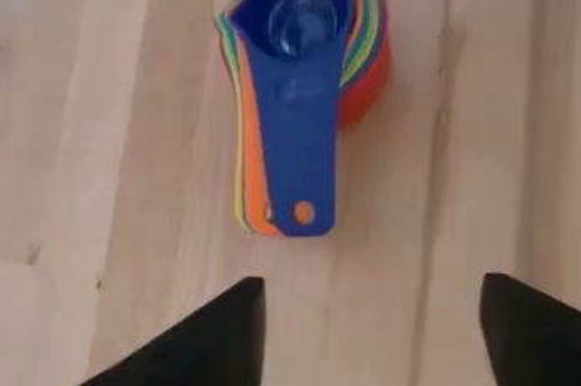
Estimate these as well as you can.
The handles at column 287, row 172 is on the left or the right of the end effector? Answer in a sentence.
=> To line up with the handles at column 287, row 172, the gripper must shift left.
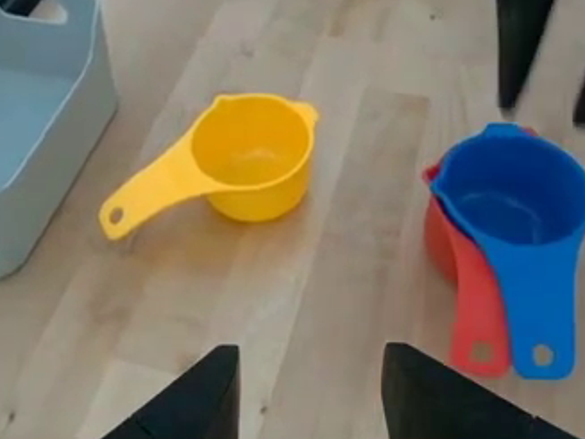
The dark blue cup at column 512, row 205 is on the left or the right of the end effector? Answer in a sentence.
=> To line up with the dark blue cup at column 512, row 205, the gripper must shift right.
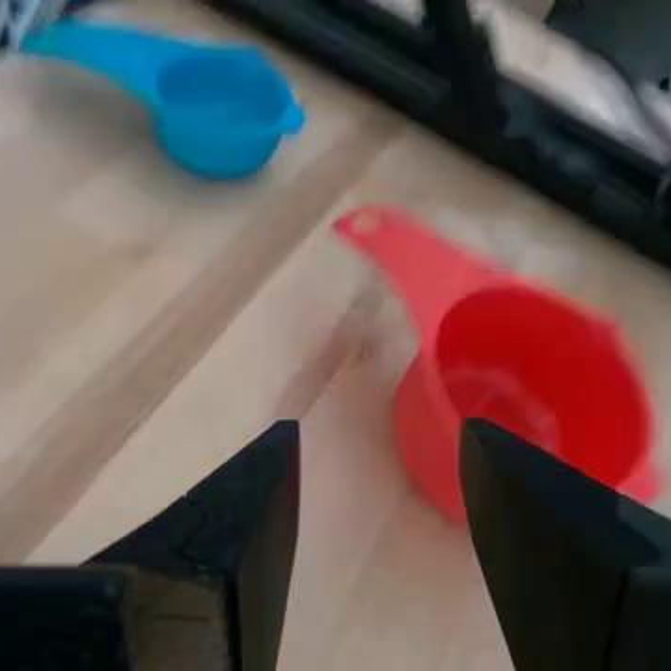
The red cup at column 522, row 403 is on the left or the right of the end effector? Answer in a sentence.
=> To line up with the red cup at column 522, row 403, the gripper must shift right.
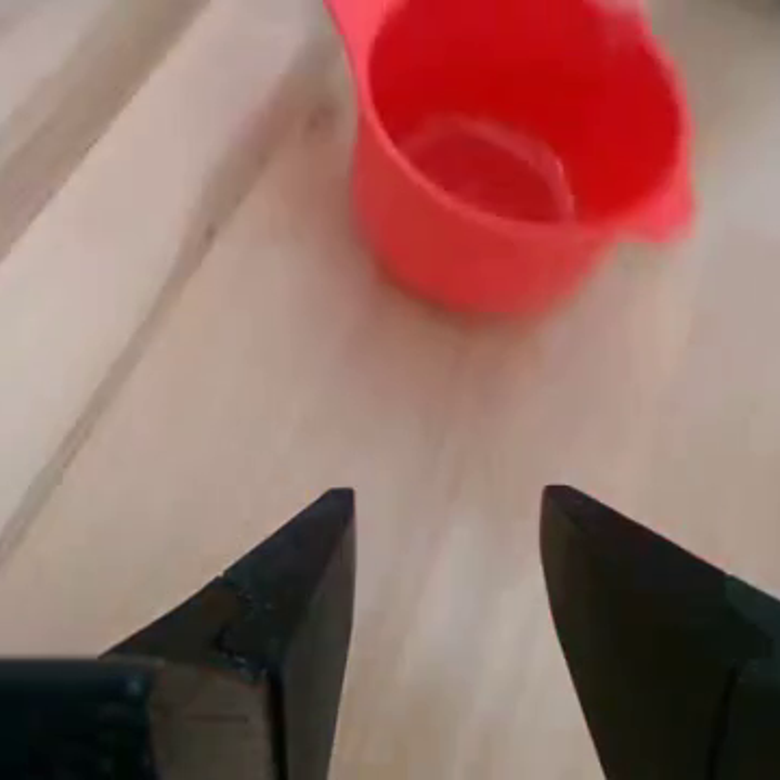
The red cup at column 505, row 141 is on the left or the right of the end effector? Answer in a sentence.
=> To line up with the red cup at column 505, row 141, the gripper must shift right.
